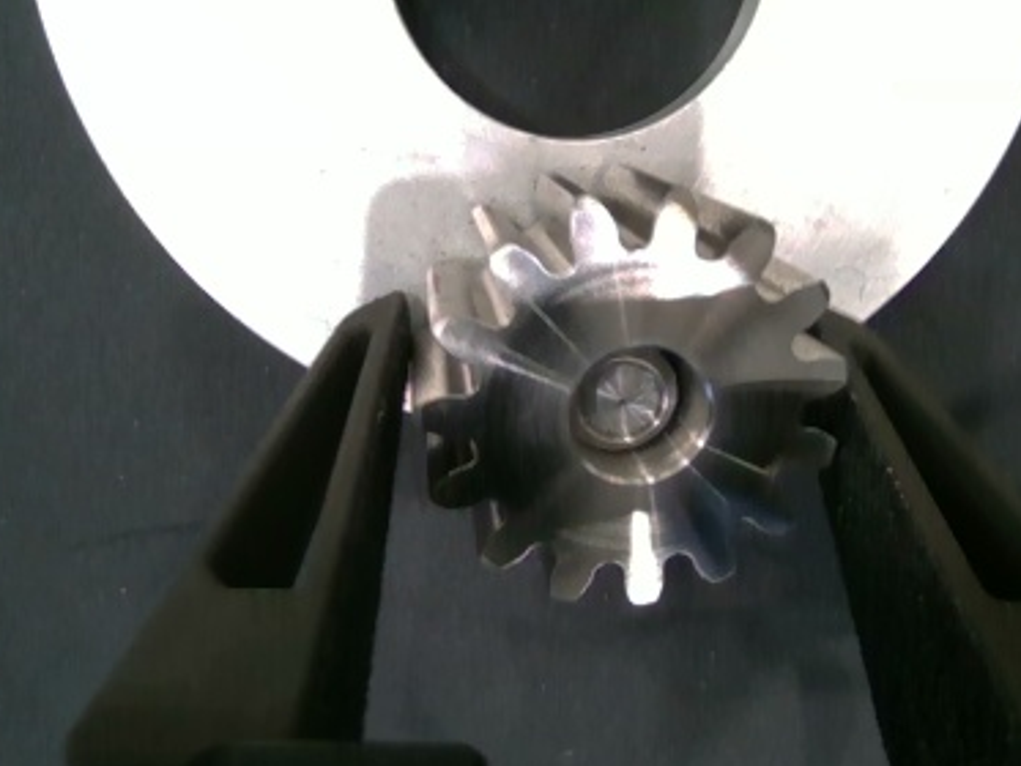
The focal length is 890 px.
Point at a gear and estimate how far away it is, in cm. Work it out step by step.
Pixel: (622, 378)
Endpoints: (420, 376), (802, 412)
Size in pixels = sqrt((802 - 420)^2 + (412 - 376)^2) = 384 px
Actual size: about 4.5 cm
Depth = focal length * actual size / size in pixels = 890 * 4.5 / 384 = 10.4 cm
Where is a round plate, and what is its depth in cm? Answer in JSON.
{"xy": [299, 154], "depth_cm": 11.8}
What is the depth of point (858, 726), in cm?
16.9
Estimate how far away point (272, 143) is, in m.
0.117
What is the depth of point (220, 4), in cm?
11.1
